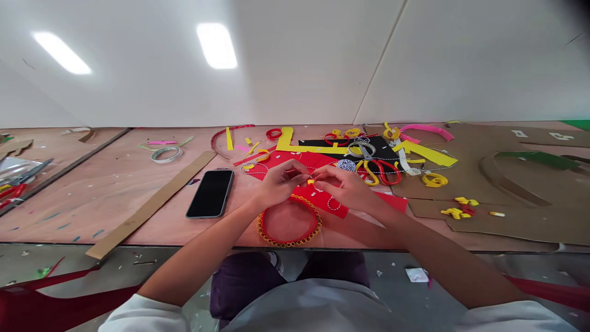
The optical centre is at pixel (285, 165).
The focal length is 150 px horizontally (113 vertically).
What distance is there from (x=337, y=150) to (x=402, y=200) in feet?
0.826

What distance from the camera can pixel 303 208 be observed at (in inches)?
13.53

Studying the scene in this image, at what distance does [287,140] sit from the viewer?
1.765 ft

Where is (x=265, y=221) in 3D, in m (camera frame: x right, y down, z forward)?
(-0.044, 0.166, 0.325)

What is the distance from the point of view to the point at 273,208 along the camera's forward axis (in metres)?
0.349

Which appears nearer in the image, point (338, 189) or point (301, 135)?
point (338, 189)

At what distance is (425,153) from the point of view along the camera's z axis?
0.462 meters

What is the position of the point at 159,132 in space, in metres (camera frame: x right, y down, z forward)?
(-0.537, -0.183, 0.620)

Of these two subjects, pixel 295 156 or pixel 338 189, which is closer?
pixel 338 189

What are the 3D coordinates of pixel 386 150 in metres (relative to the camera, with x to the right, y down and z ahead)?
(0.334, -0.064, 0.479)

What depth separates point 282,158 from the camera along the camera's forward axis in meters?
0.475

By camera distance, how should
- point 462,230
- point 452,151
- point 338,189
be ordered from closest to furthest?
1. point 338,189
2. point 462,230
3. point 452,151

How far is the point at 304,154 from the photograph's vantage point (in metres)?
0.486

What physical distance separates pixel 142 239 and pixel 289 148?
18.71 inches

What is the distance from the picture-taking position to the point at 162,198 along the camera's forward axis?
0.376 meters

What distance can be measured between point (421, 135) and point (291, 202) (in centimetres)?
60.0

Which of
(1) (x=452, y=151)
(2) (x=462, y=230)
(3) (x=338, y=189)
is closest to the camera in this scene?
(3) (x=338, y=189)

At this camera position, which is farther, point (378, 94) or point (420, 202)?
point (378, 94)

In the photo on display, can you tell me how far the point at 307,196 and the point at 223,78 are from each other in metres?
0.539

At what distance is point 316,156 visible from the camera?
1.567 feet

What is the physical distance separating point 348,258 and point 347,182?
393 millimetres

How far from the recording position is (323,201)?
1.164ft

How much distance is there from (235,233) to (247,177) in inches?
7.88
